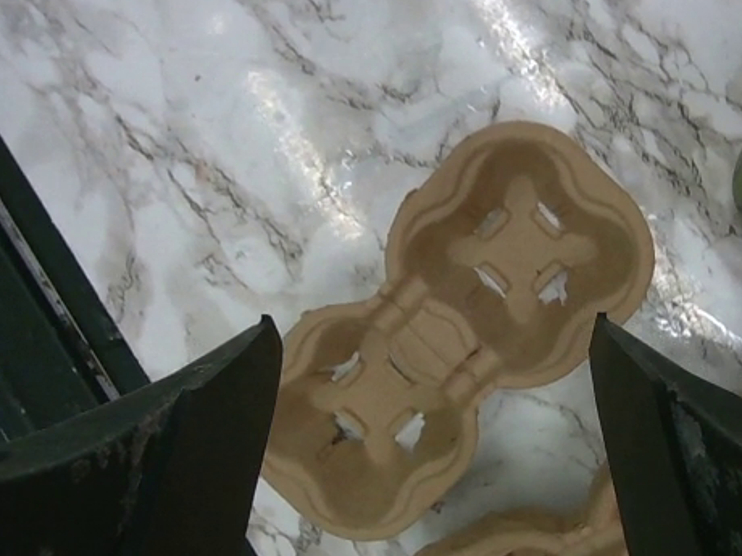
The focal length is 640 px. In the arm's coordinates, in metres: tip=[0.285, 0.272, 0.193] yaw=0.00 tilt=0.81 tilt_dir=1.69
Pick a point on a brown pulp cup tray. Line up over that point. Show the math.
Brown pulp cup tray: pixel (521, 240)
Where the gripper would land: (489, 271)
Error right in the picture ≈ 0.017 m
Error up in the picture ≈ 0.015 m
Picture right, in the arm's axes = (cos(yaw), sin(yaw)) = (cos(0.00), sin(0.00)) = (1.000, 0.000)
Picture up, in the arm's axes = (-sin(yaw), cos(yaw)) = (0.000, 1.000)
Move = error right × picture right + error up × picture up = 0.017 × (1.000, 0.000) + 0.015 × (0.000, 1.000) = (0.017, 0.015) m
Goal = tip + move = (0.285, 0.272) + (0.017, 0.015) = (0.302, 0.287) m
Length of the move = √(0.017² + 0.015²) = 0.023 m
Lined up already (within 0.02 m)? 0.023 ≥ 0.02, so no
